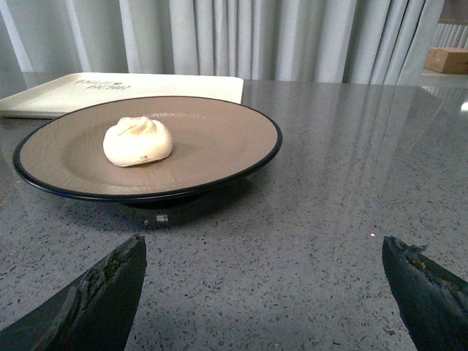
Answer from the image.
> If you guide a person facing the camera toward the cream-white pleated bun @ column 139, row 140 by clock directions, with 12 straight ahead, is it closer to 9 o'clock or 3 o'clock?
3 o'clock.
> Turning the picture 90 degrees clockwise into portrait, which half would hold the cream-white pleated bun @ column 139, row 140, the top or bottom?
Top.
